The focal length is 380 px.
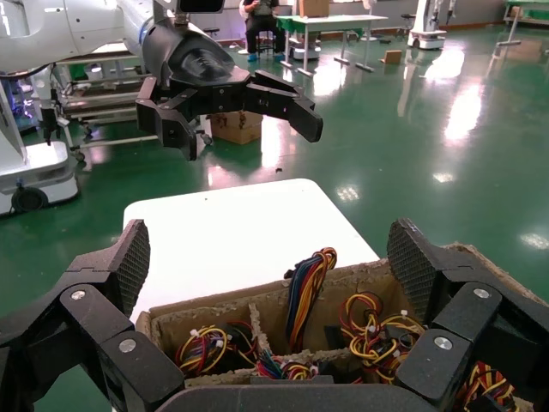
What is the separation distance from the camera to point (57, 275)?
1.872 metres

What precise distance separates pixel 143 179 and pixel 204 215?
1895mm

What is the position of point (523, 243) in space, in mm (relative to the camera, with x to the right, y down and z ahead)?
(1356, 205, 2149)

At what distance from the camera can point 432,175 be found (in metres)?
2.783

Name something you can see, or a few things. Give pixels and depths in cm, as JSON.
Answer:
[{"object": "white table", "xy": [237, 227], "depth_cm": 94.8}]

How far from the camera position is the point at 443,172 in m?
2.816

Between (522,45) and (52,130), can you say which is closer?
(52,130)

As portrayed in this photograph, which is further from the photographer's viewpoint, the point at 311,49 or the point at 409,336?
the point at 311,49

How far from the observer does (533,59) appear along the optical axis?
5.574 meters

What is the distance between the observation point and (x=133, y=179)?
270.3cm

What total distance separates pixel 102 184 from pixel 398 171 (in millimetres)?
2177

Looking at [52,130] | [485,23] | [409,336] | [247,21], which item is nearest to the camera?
[409,336]

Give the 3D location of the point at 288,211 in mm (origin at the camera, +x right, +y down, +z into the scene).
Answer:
(36, 15, 1012)

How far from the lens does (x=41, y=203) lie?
2.339 meters

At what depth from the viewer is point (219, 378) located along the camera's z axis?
1.089ft

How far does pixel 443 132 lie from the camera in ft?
11.272

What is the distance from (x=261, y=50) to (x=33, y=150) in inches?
182.44

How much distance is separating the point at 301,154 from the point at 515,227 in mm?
1521
